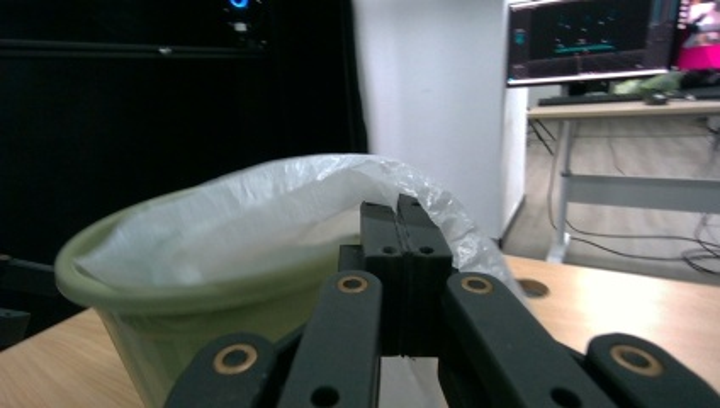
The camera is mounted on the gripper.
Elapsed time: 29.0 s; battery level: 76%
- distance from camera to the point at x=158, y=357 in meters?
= 0.18
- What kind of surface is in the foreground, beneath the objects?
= A light wooden tabletop
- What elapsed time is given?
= The elapsed time given is 29.0 s.
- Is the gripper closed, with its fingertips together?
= Yes, the gripper's fingertips are together.
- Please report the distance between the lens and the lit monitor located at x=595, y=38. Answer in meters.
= 1.53
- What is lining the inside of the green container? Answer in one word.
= Plastic
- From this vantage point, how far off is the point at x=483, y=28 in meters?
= 1.65
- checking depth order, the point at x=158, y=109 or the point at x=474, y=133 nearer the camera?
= point at x=158, y=109
